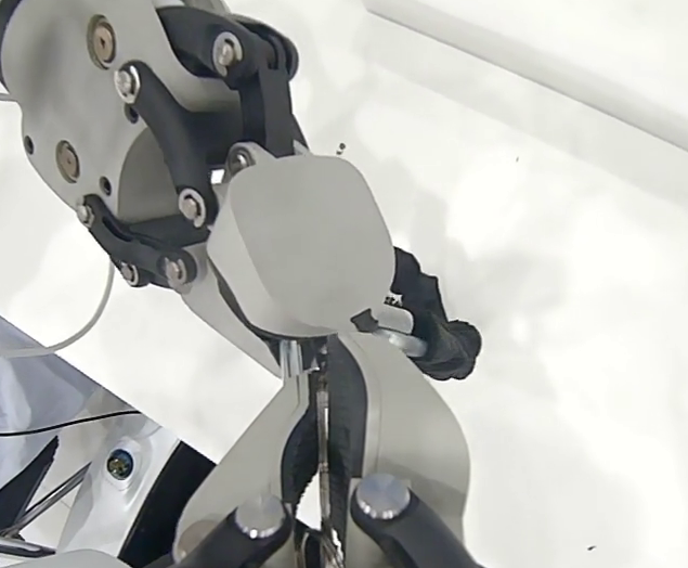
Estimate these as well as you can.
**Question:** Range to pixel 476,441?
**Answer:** 38.9 centimeters

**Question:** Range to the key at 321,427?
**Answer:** 10.9 centimeters

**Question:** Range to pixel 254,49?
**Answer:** 13.8 centimeters

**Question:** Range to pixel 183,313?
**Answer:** 47.0 centimeters

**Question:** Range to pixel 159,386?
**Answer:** 47.3 centimeters

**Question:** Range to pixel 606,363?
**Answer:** 36.5 centimeters

